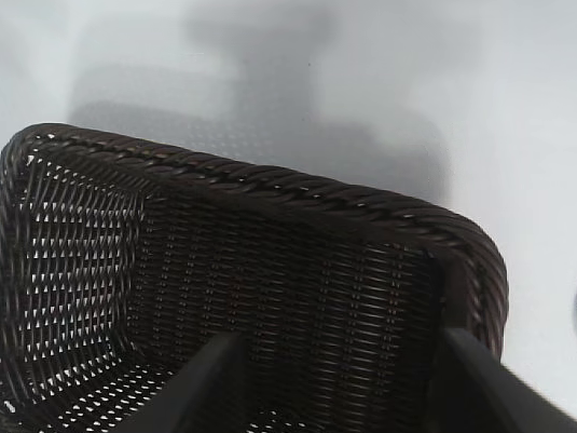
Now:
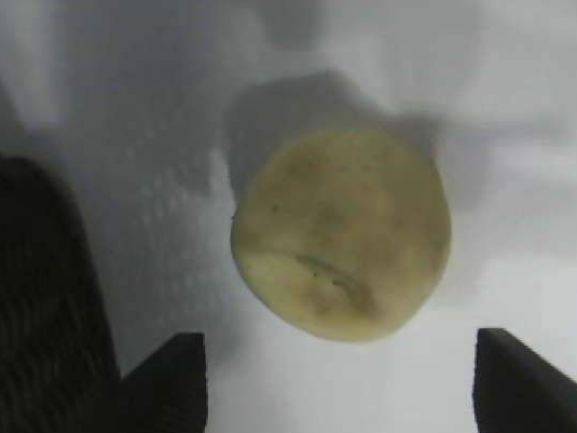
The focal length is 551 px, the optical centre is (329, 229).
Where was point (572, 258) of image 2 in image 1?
out of view
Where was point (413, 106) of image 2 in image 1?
out of view
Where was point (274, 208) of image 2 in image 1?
out of view
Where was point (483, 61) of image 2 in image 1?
out of view
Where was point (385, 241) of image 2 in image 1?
out of view
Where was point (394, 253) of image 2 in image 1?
out of view
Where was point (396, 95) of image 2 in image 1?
out of view
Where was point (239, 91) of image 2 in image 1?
out of view
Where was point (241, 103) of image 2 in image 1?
out of view
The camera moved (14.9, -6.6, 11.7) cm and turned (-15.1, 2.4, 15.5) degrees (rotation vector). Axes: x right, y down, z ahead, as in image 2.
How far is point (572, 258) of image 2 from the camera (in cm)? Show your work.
Same point in image 1: out of view, so can't triangulate
Depth by eye ≈ 16.4 cm
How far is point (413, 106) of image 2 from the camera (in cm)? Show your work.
Same point in image 1: out of view, so can't triangulate
Depth by eye ≈ 16.3 cm
